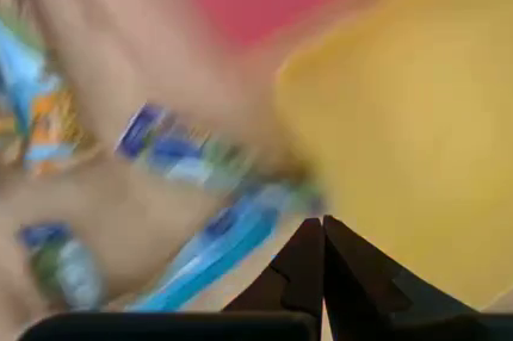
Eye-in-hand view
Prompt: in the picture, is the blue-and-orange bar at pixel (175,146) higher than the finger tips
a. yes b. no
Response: a.

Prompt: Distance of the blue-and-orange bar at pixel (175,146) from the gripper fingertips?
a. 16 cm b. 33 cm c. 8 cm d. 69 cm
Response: a.

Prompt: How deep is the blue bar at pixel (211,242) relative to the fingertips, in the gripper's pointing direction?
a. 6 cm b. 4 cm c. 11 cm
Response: c.

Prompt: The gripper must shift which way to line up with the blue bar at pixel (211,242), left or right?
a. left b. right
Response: a.

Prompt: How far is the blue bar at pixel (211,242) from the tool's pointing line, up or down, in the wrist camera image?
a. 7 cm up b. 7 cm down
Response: b.

